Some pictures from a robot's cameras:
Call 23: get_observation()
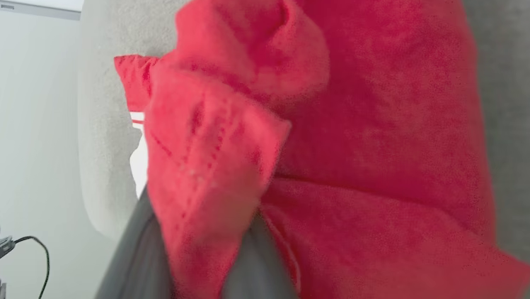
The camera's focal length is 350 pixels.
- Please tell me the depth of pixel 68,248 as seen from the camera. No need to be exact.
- 93 centimetres.
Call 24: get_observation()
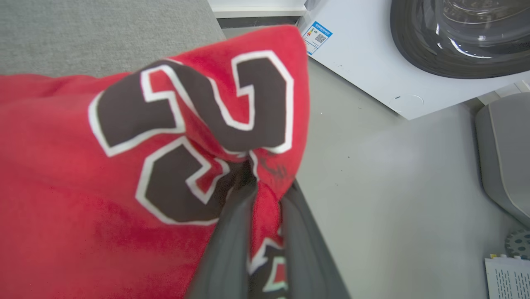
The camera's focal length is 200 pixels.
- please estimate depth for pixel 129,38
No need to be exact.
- 15 centimetres.
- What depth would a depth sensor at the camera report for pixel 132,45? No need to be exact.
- 15 centimetres.
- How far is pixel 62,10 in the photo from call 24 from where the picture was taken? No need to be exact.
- 13 centimetres.
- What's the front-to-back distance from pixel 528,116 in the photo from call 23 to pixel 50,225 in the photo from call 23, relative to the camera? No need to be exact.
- 78 centimetres.
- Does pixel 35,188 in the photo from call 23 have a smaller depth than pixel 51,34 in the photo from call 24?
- No.
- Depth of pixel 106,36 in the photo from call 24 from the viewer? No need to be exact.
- 14 centimetres.
